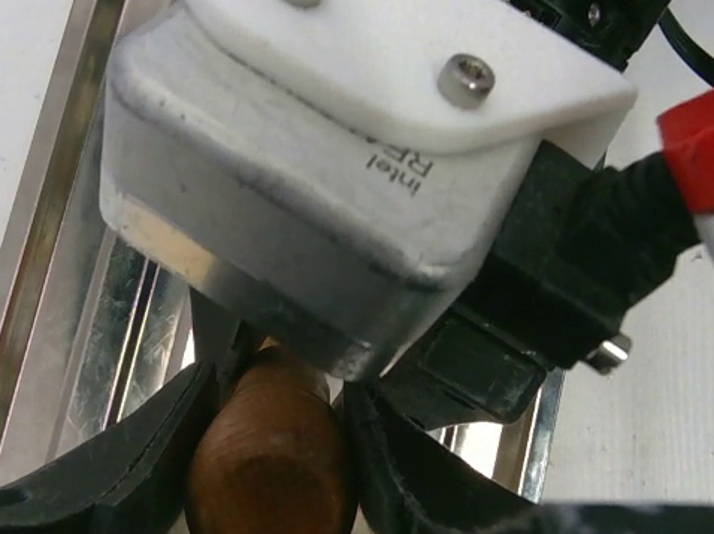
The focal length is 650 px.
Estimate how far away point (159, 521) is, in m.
0.09
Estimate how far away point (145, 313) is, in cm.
29.8
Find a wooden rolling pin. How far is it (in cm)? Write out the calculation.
Position in the image: (272, 473)
Edge pixels: (207, 432), (351, 522)
Size in the image = √((351 − 207)² + (522 − 432)²) = 170 px
Actual size ≈ 2.7 cm
Distance from the camera = focal length × actual size / size in the image = 650 × 2.7 / 170 = 10.3 cm
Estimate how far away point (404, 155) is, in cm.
6.6
